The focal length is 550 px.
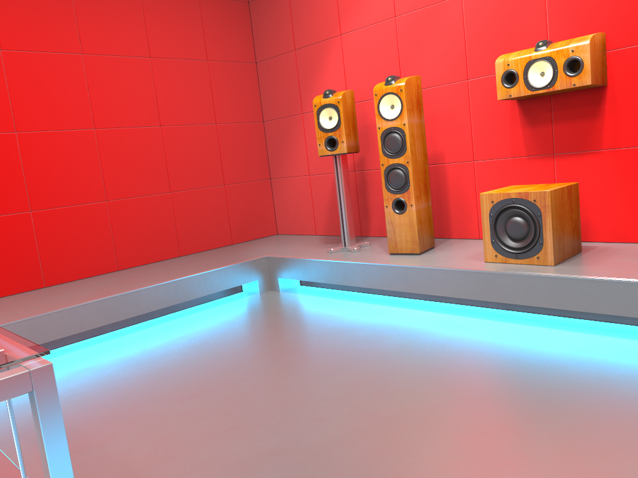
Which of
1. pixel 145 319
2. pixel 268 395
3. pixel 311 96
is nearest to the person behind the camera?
pixel 268 395

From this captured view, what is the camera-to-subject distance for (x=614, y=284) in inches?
88.9

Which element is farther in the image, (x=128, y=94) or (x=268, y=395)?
(x=128, y=94)

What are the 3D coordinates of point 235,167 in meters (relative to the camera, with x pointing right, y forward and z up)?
(-0.70, 4.63, 0.60)

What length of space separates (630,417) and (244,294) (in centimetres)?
266

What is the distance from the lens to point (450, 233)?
3.68 m

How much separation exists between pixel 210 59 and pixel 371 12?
1.38 m

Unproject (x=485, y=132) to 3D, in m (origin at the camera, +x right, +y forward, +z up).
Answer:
(1.02, 3.39, 0.65)

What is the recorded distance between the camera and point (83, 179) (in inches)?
148

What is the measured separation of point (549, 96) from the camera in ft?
10.1

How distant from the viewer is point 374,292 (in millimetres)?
3469

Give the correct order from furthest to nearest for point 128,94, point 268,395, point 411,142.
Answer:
point 128,94 > point 411,142 > point 268,395

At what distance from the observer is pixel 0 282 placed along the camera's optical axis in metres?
3.41

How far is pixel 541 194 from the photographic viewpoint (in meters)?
2.58

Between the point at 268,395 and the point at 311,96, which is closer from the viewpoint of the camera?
the point at 268,395

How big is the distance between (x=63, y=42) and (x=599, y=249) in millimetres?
3499

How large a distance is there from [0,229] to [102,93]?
1.13 meters

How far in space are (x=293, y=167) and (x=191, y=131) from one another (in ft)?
2.89

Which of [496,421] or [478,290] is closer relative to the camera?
[496,421]

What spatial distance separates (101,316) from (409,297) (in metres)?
1.75

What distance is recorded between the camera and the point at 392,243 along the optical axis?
10.9ft

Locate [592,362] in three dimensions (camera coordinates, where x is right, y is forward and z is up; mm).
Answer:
(1032, 2083, -466)

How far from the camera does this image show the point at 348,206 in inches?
145
